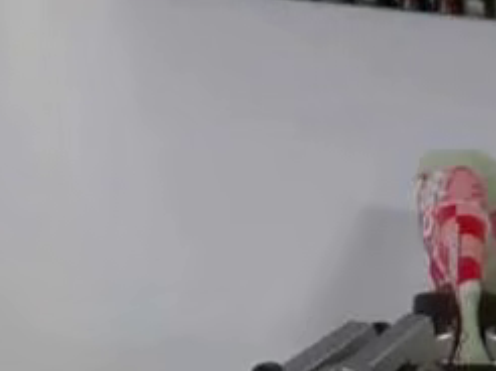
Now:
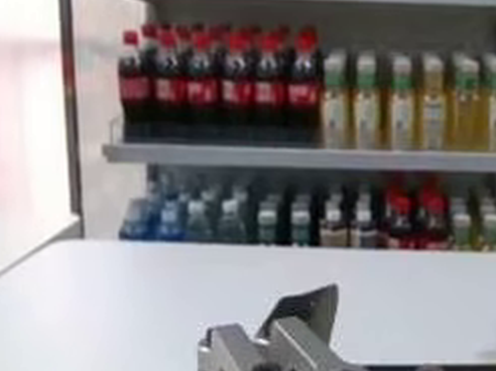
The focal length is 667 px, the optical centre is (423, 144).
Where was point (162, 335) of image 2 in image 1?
[130, 80]
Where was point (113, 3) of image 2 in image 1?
out of view
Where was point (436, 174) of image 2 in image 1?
out of view
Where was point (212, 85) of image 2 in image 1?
out of view
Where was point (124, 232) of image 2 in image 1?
out of view
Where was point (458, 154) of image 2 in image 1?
out of view
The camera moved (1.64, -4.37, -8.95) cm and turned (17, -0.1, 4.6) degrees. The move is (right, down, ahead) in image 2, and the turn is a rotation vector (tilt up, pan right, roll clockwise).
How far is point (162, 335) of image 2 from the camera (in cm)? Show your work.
Match in image 1: (130, 80)
Lens distortion: small
With the camera's turn undone = (130, 80) rotated by (-17, 0.1, -4.6) degrees = (129, 304)
Disparity in x = 129 - 162 = -33 px
Pixels from centre = 129 - 423 = -294 px
Depth = (focal length × move right - pixels from centre × move ahead) / disparity = (667 × 1.64 - (-294) × (-8.95)) / (-33) = (1093.88 - 2631.3) / (-33) = -1537.42 / (-33) = 46.6 cm
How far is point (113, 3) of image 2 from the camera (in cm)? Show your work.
Match in image 1: out of view, so can't triangulate
Depth by eye ≈ 149.3 cm
